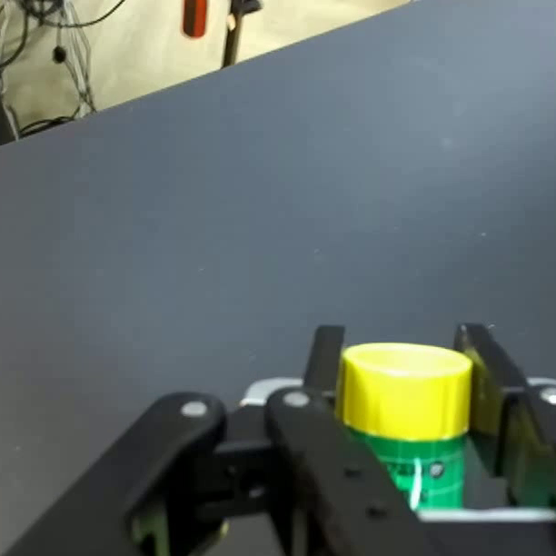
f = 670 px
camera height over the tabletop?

12.7 inches.

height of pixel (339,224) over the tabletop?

0.0 inches.

